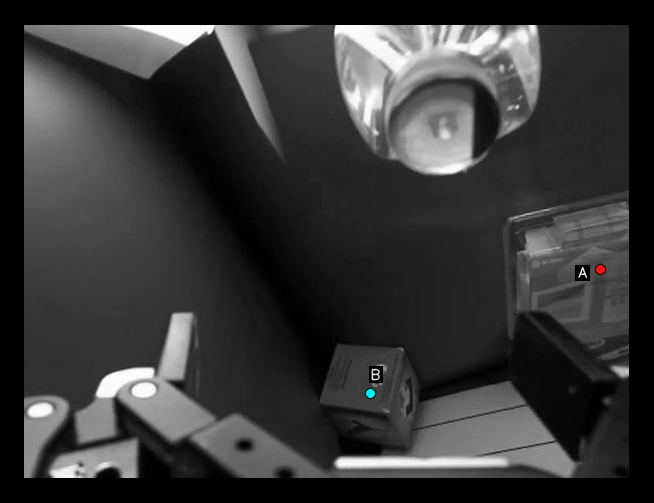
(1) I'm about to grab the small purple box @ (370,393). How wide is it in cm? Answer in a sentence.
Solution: From the image, the width of the small purple box @ (370,393) is estimated at 8.4 centimetres.
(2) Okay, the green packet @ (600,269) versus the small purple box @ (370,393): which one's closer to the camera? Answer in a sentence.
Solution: Of the green packet @ (600,269) and the small purple box @ (370,393), the camera is closer to the green packet.
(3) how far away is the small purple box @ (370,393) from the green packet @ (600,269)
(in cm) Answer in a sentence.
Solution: Between the green packet @ (600,269) and the small purple box @ (370,393), the distance is 18.7 centimetres.
